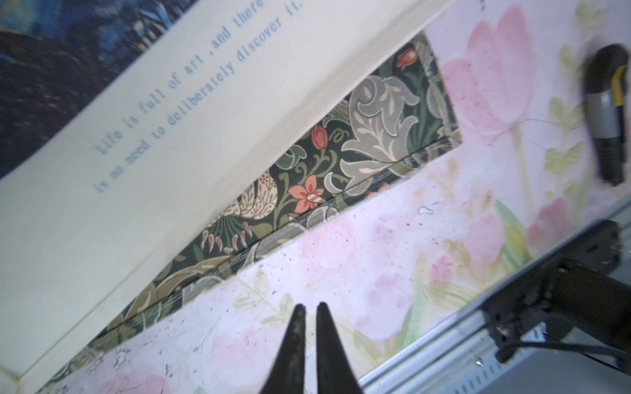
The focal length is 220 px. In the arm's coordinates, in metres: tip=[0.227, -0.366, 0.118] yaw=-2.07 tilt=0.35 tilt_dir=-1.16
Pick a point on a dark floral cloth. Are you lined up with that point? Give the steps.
Dark floral cloth: pixel (388, 129)
Spot straight below the gripper: (288, 241)
Offset right in the image: about 0.079 m
Offset up in the image: about 0.079 m
Image right, in the arm's axes = (cos(yaw), sin(yaw)) = (cos(-2.07), sin(-2.07)) = (-0.479, -0.878)
Image up, in the arm's axes = (-sin(yaw), cos(yaw)) = (0.878, -0.479)
Move = offset right * image right + offset up * image up = 0.079 * (-0.479, -0.878) + 0.079 * (0.878, -0.479) = (0.032, -0.107) m
Goal = tip + move = (0.227, -0.366) + (0.032, -0.107) = (0.259, -0.473) m
Distance to move = sqrt(0.032^2 + (-0.107)^2) = 0.112 m
Lined up (within 0.02 m)? 0.112 >= 0.02, so no
